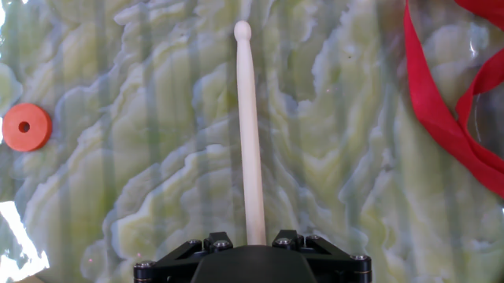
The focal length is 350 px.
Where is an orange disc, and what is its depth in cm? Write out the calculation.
Pixel: (27, 128)
Endpoints: (27, 103), (27, 151)
Size in pixels = 151 - 103 = 48 px
Actual size ≈ 4.1 cm
Distance from the camera = focal length * actual size / size in pixels = 350 * 4.1 / 48 = 29.9 cm
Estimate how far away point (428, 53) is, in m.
0.301
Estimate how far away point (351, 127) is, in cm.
29.9
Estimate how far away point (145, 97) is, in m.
0.309
